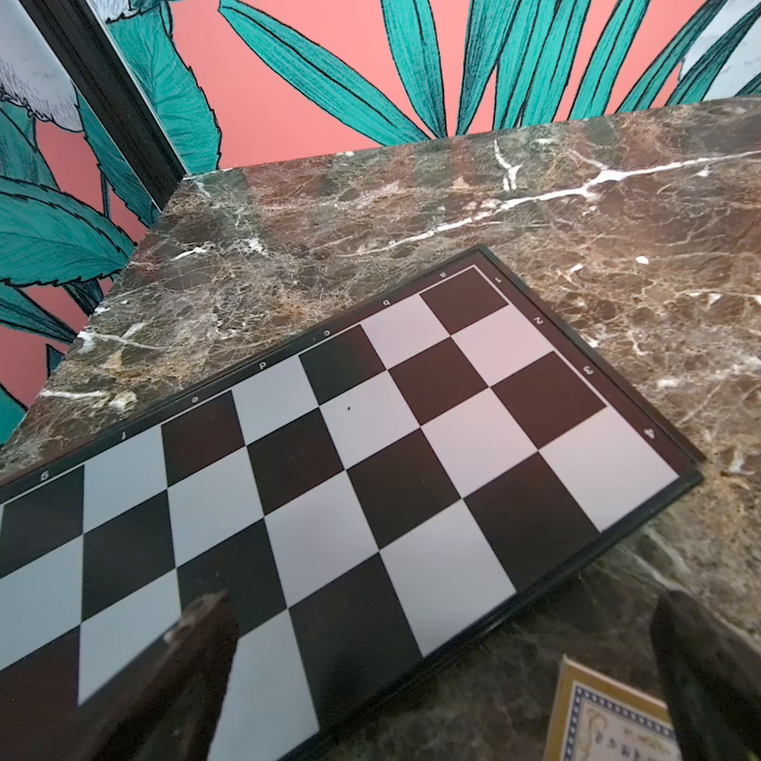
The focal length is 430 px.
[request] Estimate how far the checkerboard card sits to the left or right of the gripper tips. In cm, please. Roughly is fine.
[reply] 1cm to the left
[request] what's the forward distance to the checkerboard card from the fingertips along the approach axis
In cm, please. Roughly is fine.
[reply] 6cm
